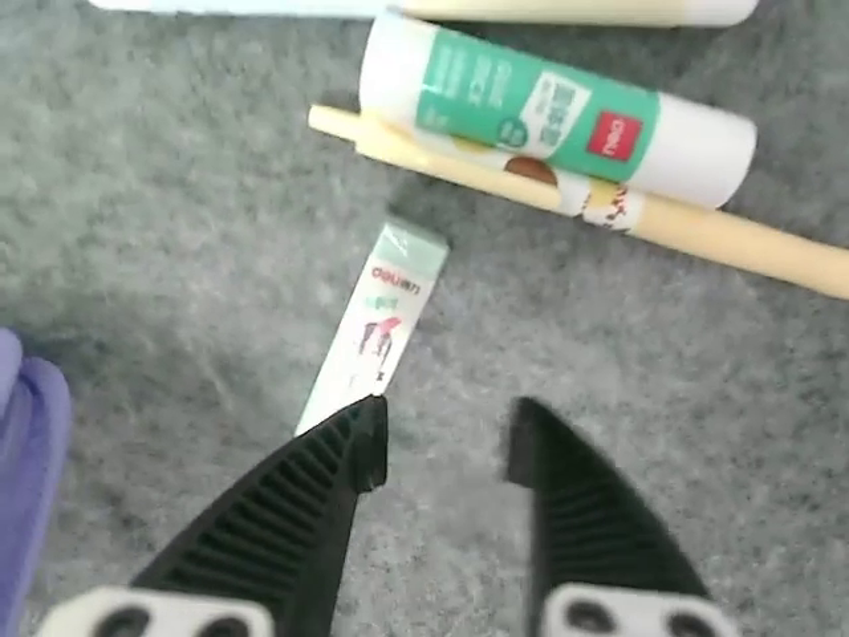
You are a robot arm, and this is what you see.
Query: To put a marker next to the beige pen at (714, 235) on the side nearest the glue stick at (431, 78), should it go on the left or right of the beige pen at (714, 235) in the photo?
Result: left
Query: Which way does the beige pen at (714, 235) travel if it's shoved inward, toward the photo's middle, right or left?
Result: left
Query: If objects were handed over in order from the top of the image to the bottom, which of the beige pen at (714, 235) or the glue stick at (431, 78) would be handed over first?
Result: the glue stick
